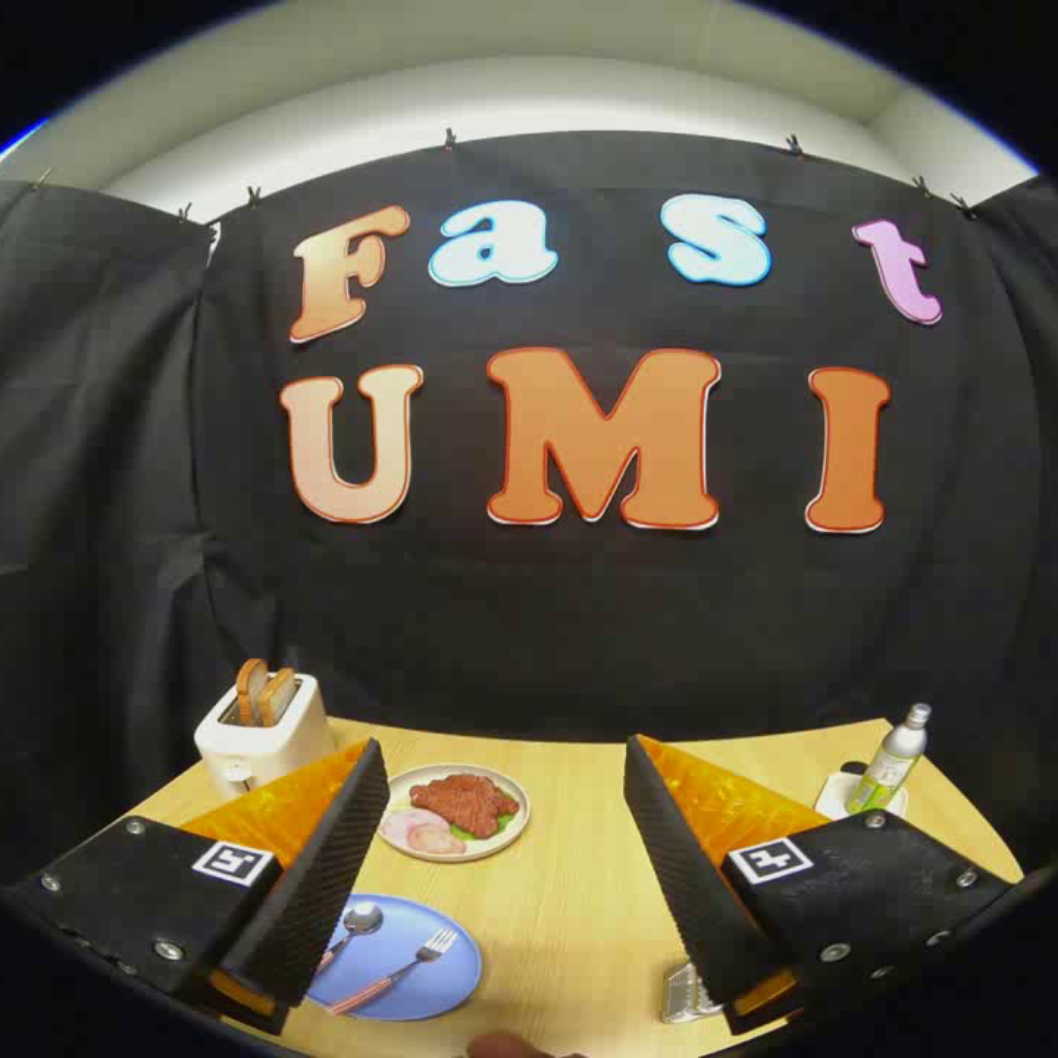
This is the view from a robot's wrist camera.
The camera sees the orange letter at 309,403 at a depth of 81.5 cm.
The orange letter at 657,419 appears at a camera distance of 66.1 cm.
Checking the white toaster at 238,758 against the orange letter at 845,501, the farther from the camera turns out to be the orange letter.
